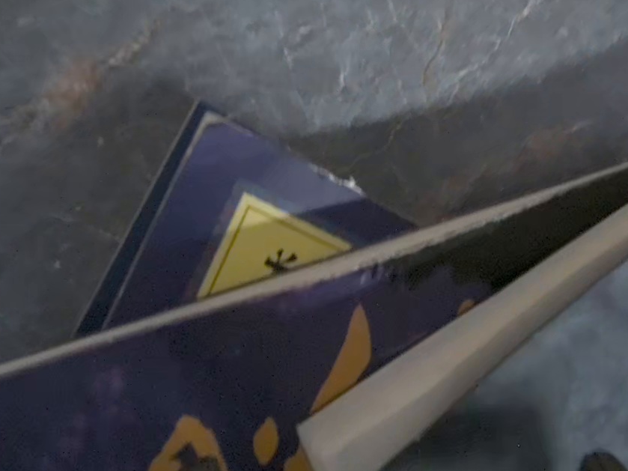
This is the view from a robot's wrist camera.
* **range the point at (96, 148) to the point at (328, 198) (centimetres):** 7
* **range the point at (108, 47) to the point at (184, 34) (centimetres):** 2
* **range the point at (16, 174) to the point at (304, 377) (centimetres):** 10
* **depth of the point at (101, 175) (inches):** 6
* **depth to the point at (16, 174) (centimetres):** 15
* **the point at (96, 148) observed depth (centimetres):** 16
